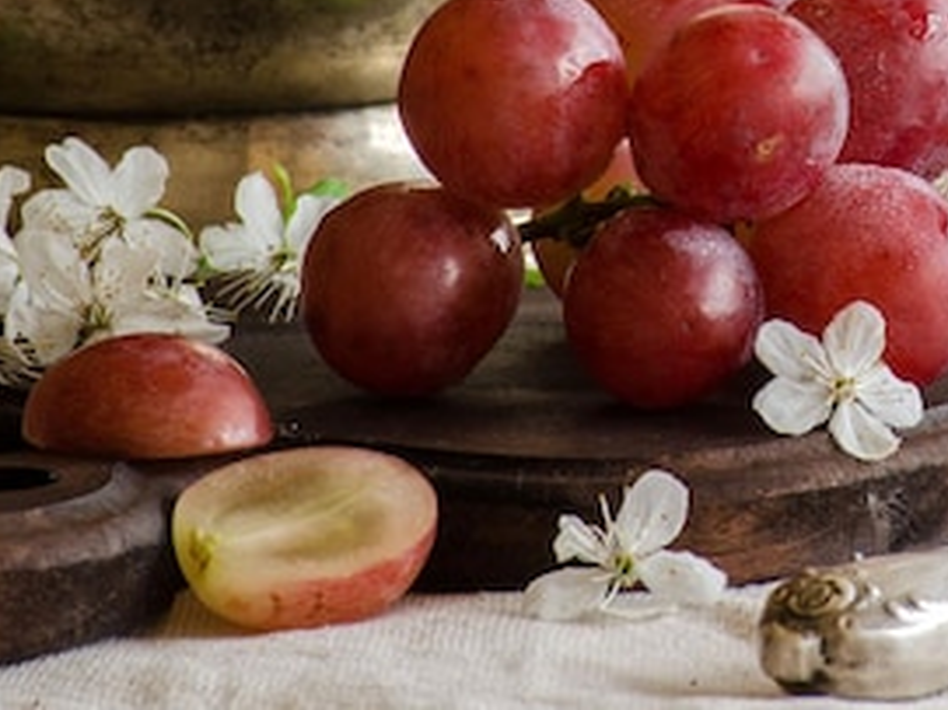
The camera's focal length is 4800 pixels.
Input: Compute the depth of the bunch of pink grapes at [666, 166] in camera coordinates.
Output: approx. 21 inches
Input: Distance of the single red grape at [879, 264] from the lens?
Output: approx. 21 inches
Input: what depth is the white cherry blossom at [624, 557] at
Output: approx. 20 inches
